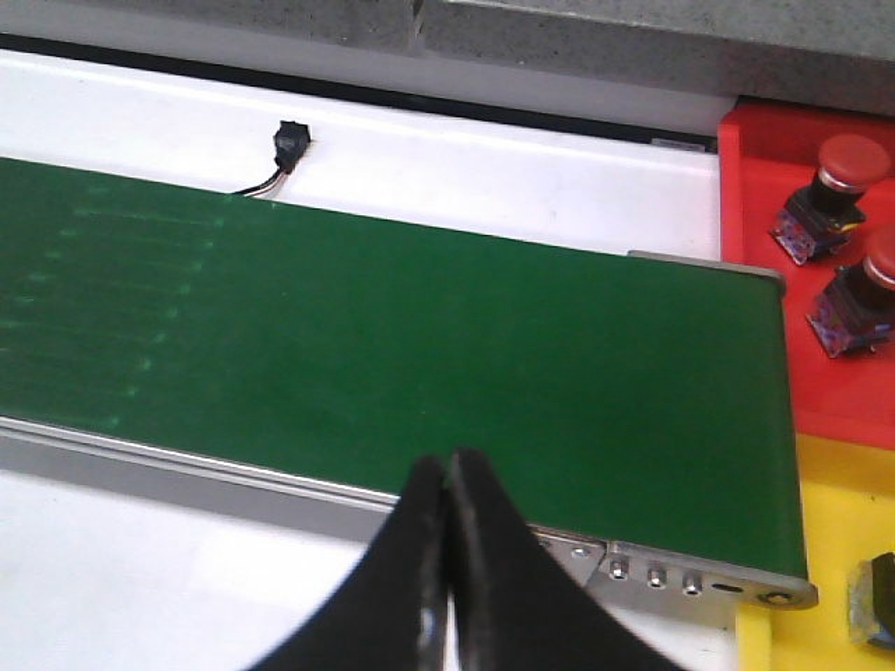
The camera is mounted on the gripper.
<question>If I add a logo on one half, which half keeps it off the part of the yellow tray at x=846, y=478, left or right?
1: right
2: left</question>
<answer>2</answer>
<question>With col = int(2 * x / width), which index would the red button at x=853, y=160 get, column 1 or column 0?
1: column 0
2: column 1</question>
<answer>2</answer>
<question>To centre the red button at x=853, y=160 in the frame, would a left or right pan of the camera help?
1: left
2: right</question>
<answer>2</answer>
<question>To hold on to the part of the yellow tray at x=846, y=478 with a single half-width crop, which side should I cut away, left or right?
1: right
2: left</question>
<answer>2</answer>
